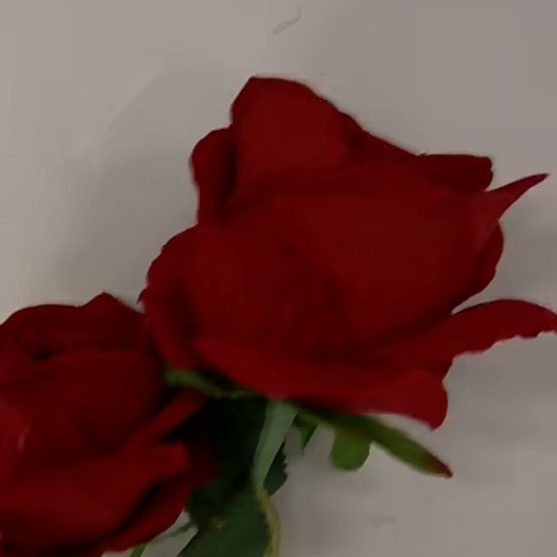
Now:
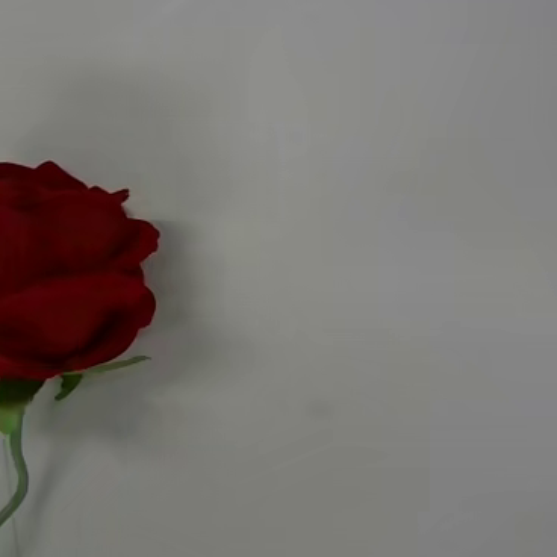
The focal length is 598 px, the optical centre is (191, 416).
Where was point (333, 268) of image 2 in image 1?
hidden
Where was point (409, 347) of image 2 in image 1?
[482, 433]
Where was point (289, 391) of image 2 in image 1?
[344, 501]
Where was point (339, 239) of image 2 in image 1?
hidden
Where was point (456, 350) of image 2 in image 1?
[543, 429]
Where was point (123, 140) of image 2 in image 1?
[104, 250]
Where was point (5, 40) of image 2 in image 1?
out of view
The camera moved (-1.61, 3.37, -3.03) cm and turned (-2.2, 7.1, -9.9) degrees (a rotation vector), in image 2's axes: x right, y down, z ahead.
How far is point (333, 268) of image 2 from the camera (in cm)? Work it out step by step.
Same point in image 1: hidden, so can't triangulate
Estimated depth ~ 20.4 cm
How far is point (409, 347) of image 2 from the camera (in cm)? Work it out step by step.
Same point in image 1: (482, 433)
Lens distortion: small
Without the rotation = (482, 433) rotated by (2.2, -7.1, 9.9) degrees = (390, 451)
Disparity in y = 451 - 347 = 104 px
Pixels from centre = 451 - 416 = 35 px
Depth = (focal length * move down - pixels from centre * move ahead) / disparity = (598 * 3.37 - 35 * (-3.03)) / 104 = (2015.26 - (-106.05)) / 104 = 2121.31 / 104 = 20.4 cm
